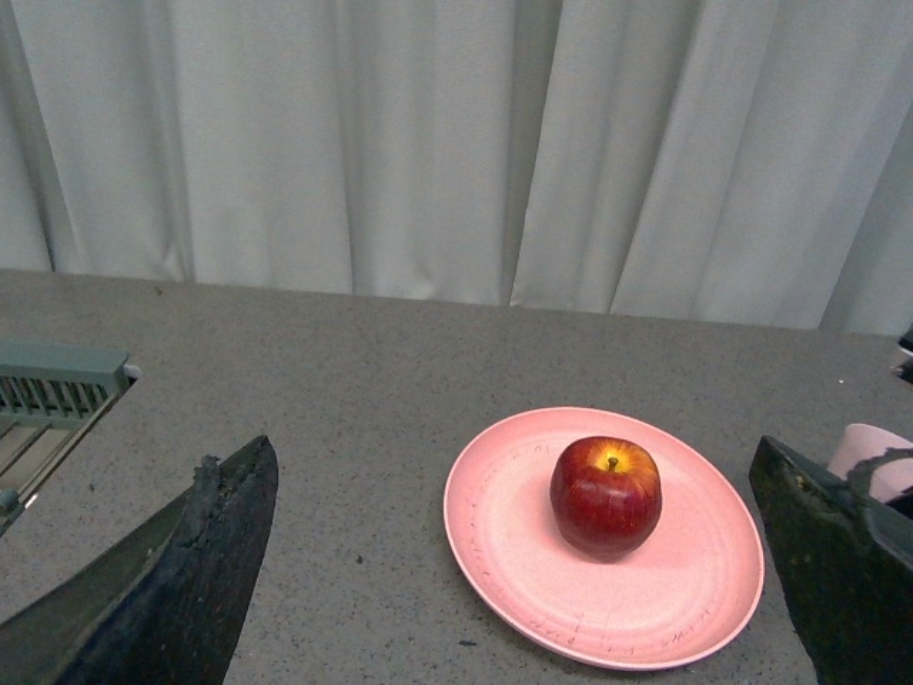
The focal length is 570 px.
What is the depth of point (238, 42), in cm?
58.1
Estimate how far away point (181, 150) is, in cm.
65.4
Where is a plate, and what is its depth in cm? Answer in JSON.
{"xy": [654, 610], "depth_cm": 37.7}
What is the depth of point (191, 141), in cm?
64.1
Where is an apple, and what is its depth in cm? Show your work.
Pixel: (607, 493)
Endpoints: (605, 437), (605, 560)
Apparent size = 560 − 437 = 123 px
Actual size ≈ 8.4 cm
Depth = focal length × actual size / apparent size = 570 × 8.4 / 123 = 38.9 cm
